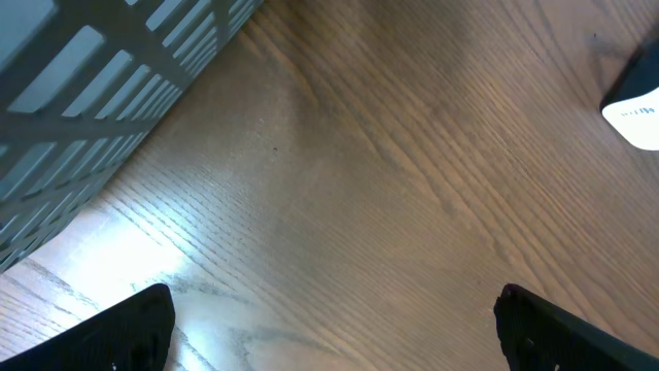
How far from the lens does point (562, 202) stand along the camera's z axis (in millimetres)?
381

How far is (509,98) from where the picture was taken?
1.139 feet

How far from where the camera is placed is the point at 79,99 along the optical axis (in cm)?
11.7

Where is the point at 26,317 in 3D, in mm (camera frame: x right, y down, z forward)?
(-249, 107, 270)

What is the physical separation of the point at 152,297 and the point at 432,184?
29.4cm

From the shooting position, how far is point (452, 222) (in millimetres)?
350

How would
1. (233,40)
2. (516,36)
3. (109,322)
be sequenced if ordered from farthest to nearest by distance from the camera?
(516,36)
(233,40)
(109,322)

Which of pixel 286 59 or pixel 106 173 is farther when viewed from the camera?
pixel 286 59

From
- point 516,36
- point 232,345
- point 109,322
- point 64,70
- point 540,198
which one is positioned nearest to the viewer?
point 109,322

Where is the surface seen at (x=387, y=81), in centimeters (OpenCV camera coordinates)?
(5.2, -9.8, 31.4)

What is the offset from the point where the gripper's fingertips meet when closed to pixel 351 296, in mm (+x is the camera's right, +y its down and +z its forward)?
(21, 76, 239)

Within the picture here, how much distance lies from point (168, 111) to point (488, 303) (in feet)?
1.244

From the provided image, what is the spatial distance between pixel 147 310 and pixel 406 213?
278 mm

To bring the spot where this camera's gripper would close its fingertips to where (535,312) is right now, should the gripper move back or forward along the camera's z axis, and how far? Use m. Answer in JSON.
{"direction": "back", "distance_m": 0.020}

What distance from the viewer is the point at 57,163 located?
141 mm

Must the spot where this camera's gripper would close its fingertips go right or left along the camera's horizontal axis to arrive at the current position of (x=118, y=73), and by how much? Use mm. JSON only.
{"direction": "left", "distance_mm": 82}

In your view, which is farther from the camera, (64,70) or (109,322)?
(64,70)

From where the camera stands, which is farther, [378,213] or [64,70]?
[378,213]

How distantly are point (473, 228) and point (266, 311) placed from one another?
0.229 metres

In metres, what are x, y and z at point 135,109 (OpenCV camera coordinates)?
(-0.110, -0.043, 0.185)

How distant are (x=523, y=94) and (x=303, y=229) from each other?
27.0 centimetres

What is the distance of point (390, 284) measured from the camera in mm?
342

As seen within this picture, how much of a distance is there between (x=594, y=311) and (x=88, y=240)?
560 millimetres

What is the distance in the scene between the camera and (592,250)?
0.400 metres

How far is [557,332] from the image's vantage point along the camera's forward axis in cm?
6.8

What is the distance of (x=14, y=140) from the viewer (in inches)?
3.94

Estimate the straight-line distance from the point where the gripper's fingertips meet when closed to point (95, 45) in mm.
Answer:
104
